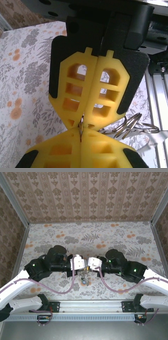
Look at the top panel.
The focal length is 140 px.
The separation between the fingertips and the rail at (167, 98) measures 37.0 centimetres.
